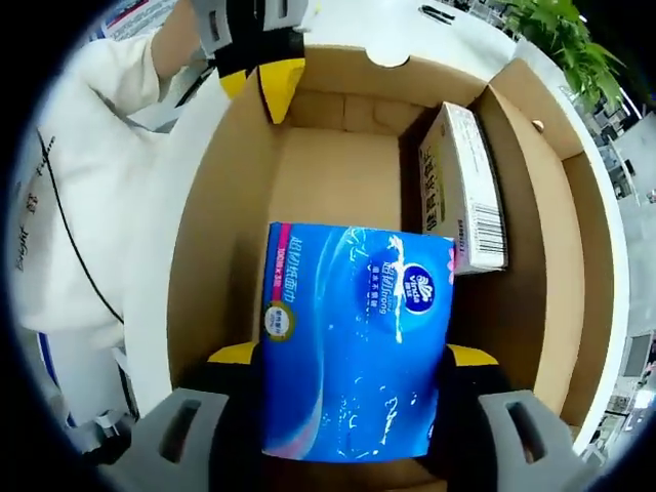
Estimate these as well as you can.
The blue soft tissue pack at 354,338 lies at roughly 8.5 cm from the camera.
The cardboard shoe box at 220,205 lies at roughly 8.8 cm from the camera.
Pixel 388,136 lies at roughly 17.4 cm from the camera.
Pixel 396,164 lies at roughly 16.9 cm from the camera.
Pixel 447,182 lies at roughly 11.6 cm from the camera.
